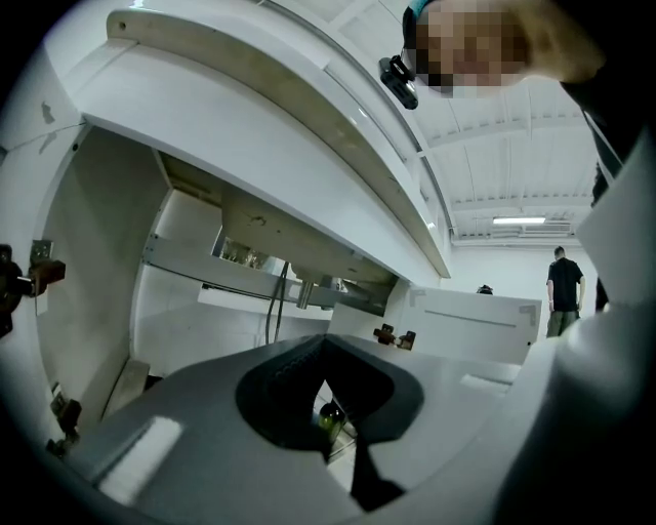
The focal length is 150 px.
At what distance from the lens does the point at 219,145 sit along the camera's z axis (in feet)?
0.282

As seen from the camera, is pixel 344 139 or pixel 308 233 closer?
pixel 344 139

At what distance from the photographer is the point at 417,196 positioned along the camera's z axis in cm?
22.7

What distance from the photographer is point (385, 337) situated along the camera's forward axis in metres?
0.331

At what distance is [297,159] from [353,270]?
0.261 m

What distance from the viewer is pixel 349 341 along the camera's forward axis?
0.301ft

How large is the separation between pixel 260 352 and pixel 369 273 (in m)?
0.311

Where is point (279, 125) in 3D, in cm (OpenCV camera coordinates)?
(-4.0, -12.2, 11.3)

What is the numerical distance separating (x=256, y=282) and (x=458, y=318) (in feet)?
1.874

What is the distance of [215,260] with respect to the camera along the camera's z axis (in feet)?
1.414

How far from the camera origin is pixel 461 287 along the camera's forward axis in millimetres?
3180

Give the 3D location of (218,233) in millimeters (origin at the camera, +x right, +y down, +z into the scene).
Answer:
(-353, -87, 463)

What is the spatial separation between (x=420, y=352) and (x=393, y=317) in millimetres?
103

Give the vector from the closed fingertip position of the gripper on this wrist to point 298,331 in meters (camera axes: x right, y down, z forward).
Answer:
(-0.123, 0.289, 0.574)

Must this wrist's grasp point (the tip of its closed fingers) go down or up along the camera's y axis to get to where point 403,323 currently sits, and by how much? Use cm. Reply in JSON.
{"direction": "down", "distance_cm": 9.4}

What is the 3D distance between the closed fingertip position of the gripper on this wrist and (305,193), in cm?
12.0

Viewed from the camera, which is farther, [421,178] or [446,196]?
[446,196]

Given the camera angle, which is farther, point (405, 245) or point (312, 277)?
point (312, 277)

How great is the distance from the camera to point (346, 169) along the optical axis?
0.557 ft

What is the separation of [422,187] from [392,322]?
114.24 inches

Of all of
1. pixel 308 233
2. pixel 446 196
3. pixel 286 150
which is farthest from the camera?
pixel 446 196

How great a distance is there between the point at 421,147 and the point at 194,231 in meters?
2.664

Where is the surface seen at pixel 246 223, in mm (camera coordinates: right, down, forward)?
(-106, -50, 199)

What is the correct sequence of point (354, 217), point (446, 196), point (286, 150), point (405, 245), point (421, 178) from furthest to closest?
1. point (446, 196)
2. point (421, 178)
3. point (405, 245)
4. point (354, 217)
5. point (286, 150)

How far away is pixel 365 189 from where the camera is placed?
19.3cm

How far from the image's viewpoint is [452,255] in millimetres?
3585

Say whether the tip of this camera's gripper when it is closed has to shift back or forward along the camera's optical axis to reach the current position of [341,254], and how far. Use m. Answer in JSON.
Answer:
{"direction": "forward", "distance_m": 0.169}
